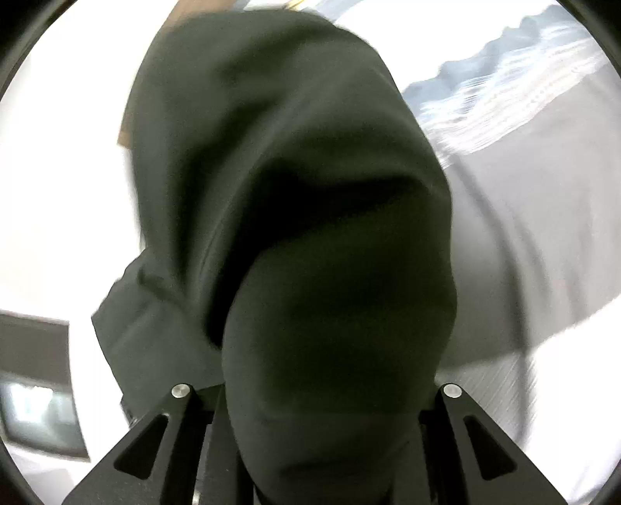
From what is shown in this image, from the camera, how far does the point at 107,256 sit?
117.8 cm

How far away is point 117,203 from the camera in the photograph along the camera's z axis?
133.1 centimetres

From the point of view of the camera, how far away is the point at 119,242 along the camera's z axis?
1281 mm

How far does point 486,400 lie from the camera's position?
0.354ft

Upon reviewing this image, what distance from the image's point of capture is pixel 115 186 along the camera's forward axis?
1.34 meters

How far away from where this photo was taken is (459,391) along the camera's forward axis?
0.06 meters

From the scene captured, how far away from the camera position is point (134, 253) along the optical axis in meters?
1.35
